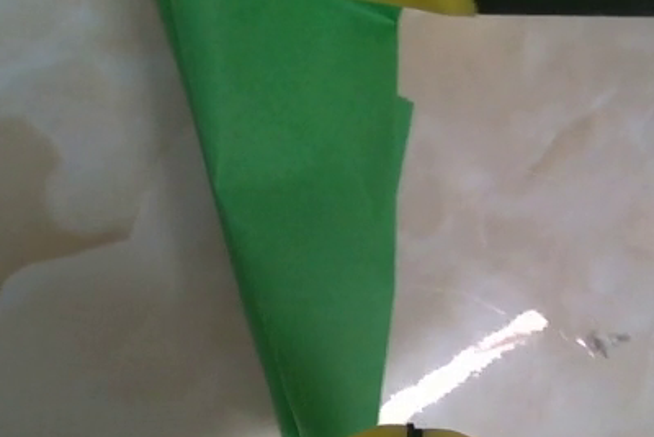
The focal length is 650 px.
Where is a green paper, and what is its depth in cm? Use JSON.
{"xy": [285, 63], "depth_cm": 11.4}
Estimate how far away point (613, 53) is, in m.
0.146
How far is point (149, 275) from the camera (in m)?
0.108
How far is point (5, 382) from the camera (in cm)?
10.0
